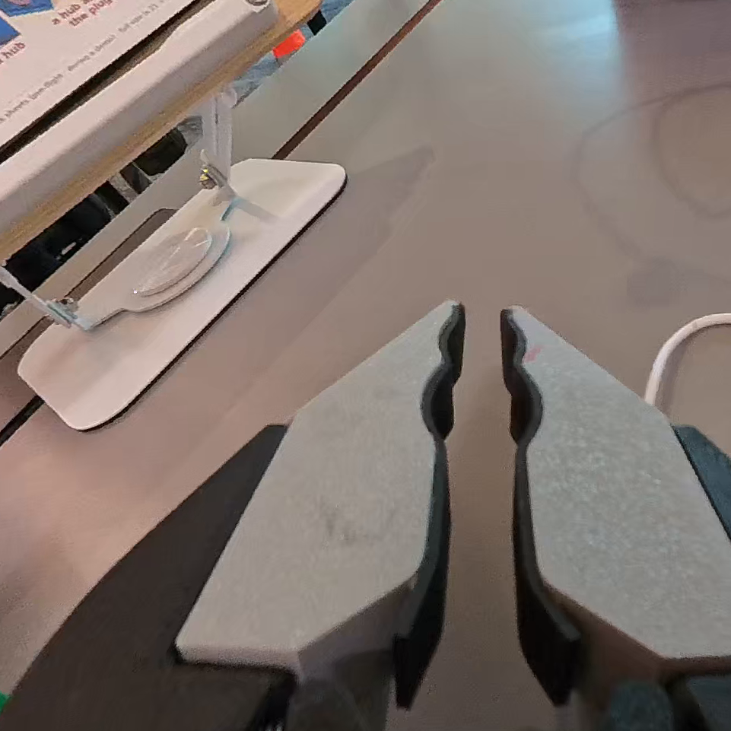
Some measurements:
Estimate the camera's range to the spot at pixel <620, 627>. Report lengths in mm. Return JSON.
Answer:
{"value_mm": 62}
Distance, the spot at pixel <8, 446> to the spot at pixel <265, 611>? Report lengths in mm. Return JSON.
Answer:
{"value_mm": 388}
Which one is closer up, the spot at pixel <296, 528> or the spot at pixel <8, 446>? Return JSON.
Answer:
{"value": "spot at pixel <296, 528>"}
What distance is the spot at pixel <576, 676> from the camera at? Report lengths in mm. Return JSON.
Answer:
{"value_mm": 68}
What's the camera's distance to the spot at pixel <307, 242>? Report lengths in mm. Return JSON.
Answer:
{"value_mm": 387}
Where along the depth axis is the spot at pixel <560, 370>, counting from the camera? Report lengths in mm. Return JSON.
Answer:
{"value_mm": 103}
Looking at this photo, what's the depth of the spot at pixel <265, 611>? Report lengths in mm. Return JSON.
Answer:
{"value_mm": 71}
